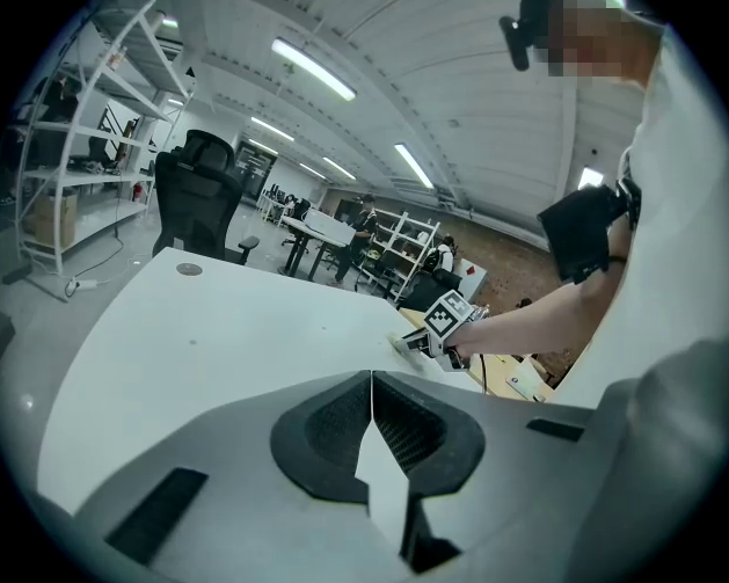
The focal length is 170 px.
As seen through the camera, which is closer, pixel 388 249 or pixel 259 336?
pixel 259 336

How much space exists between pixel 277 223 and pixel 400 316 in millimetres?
5803

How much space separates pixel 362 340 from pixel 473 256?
3841mm

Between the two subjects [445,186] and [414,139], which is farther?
[445,186]

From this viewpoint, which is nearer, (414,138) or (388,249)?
(414,138)

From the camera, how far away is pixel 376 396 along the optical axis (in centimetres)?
10.0

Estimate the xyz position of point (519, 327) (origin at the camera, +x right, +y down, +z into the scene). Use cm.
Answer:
(25.6, 6.1, 23.0)

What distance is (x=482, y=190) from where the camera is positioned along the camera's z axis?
264.1cm

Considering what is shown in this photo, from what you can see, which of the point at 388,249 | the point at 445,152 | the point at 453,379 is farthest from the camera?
the point at 388,249

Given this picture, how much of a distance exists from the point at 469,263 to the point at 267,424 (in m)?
3.536

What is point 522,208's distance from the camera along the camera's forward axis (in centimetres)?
229.1

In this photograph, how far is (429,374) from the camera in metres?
0.403

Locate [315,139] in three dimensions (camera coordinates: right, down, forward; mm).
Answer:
(-1325, -4054, 3699)

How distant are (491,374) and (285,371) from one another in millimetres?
752

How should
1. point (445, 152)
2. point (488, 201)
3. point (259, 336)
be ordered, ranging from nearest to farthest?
point (259, 336) → point (445, 152) → point (488, 201)

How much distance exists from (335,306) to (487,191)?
3689mm

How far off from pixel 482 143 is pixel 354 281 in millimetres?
3291

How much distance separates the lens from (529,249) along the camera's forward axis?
2623mm

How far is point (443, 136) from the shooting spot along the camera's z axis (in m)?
1.915

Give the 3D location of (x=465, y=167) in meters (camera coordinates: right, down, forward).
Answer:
(1.713, -2.112, 2.341)

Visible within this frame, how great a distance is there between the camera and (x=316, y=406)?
66 millimetres

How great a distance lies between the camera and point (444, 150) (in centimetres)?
221.7

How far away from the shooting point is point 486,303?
3.053m
